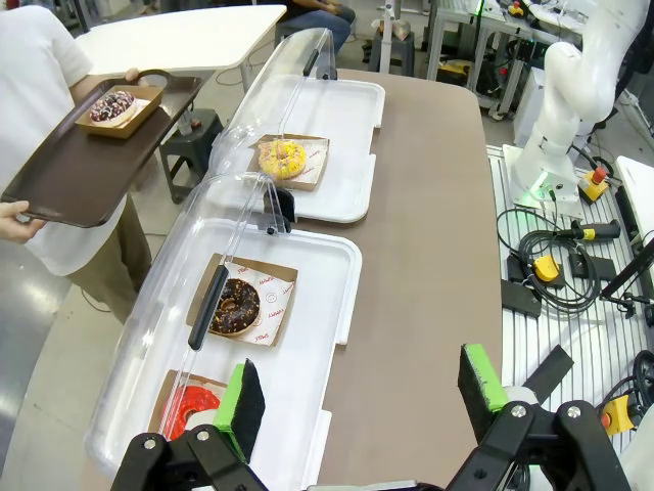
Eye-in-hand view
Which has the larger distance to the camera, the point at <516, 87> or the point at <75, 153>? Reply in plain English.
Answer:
The point at <516, 87> is more distant.
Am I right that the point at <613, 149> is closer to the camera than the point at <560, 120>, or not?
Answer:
no
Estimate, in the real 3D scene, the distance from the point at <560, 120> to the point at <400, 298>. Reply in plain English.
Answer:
Close to 58.9cm.
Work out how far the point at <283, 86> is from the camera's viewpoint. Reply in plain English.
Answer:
About 62.1cm from the camera.
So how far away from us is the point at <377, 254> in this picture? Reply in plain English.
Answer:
About 62.7cm.
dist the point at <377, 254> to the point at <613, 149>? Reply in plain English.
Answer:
That's roughly 274.1cm.
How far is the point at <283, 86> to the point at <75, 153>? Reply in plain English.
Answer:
~40.0cm
